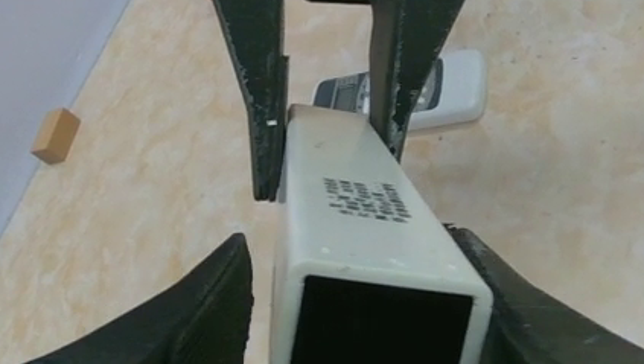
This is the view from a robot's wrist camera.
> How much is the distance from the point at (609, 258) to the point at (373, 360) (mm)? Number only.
291
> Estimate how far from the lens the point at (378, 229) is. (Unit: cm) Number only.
10.3
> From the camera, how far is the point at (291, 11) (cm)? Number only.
59.7
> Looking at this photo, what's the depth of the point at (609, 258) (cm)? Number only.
34.2
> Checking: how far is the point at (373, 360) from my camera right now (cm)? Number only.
9.0
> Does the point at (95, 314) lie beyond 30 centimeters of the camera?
yes
